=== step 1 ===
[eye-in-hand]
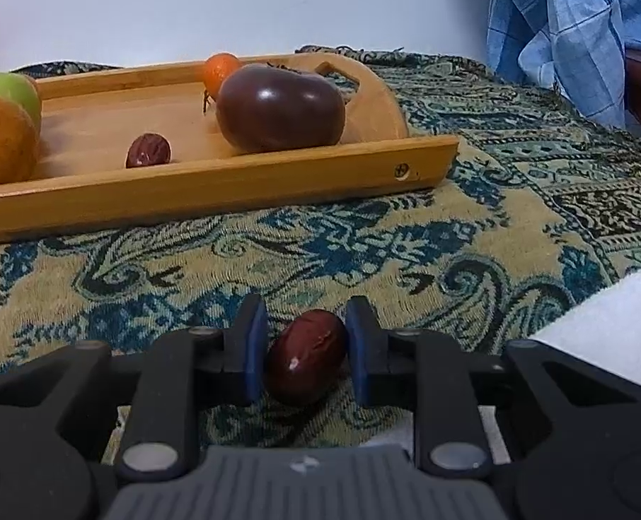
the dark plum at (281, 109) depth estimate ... 24 centimetres
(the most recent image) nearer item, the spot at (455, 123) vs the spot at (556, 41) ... The spot at (455, 123)
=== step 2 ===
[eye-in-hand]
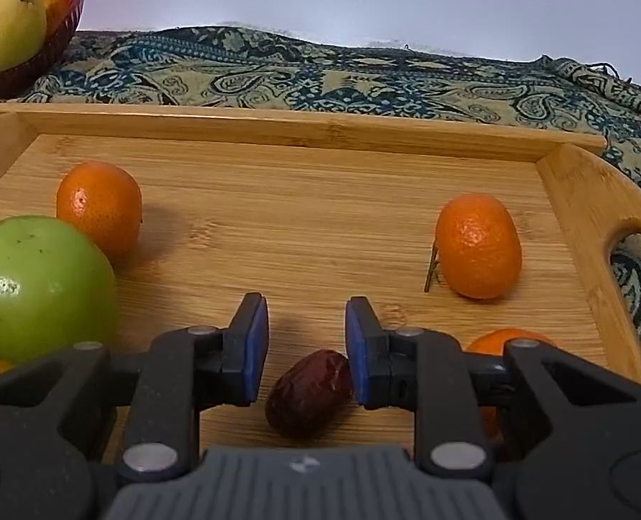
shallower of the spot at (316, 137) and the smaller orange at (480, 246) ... The smaller orange at (480, 246)
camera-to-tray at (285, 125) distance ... 28 centimetres
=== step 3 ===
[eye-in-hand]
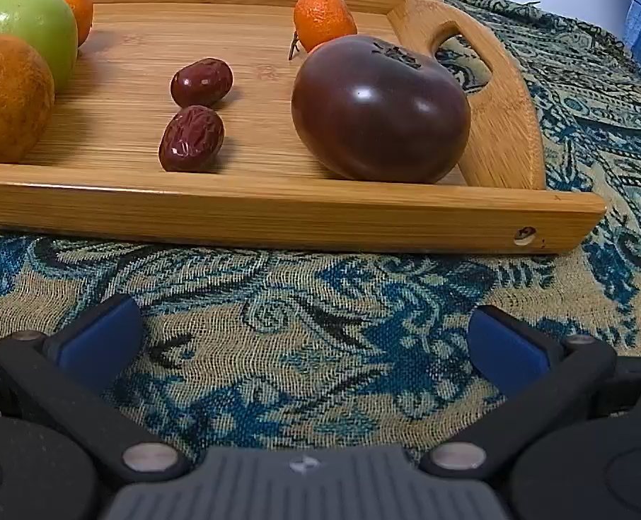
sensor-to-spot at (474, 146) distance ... 22 centimetres
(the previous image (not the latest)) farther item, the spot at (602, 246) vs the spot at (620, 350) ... The spot at (602, 246)
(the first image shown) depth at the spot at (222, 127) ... 26 centimetres
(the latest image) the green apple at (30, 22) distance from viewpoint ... 19 centimetres
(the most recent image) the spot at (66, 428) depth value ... 6 centimetres
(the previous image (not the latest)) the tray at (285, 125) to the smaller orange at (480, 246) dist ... 14 centimetres
